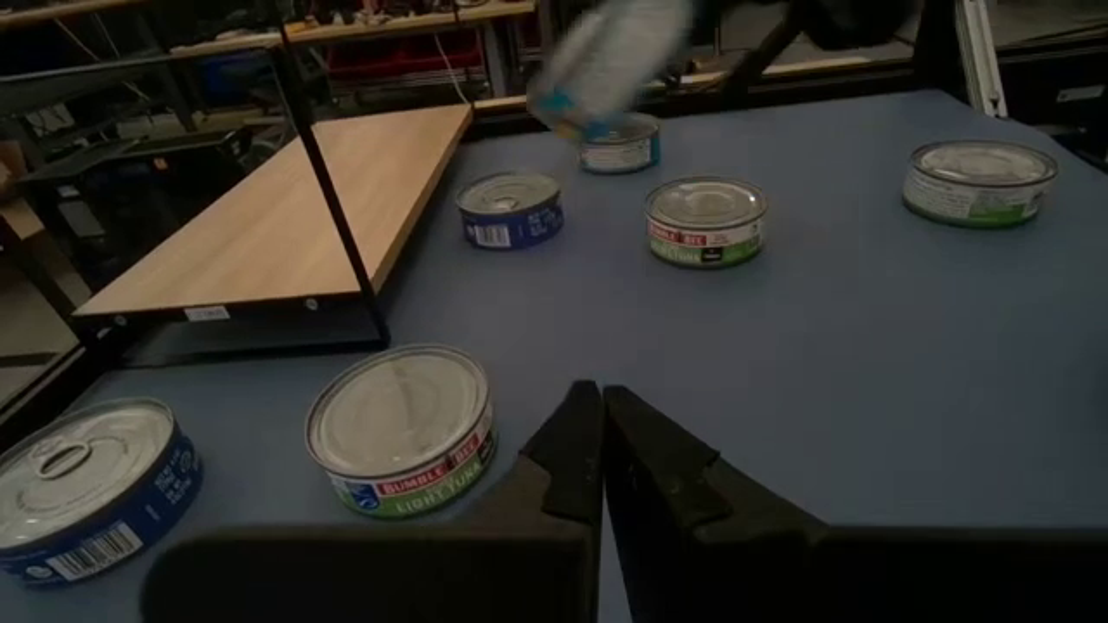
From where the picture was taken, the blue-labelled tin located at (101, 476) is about 249 millimetres away.
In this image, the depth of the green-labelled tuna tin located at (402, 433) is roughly 248 millimetres.
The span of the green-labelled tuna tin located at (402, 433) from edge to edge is 77 millimetres.
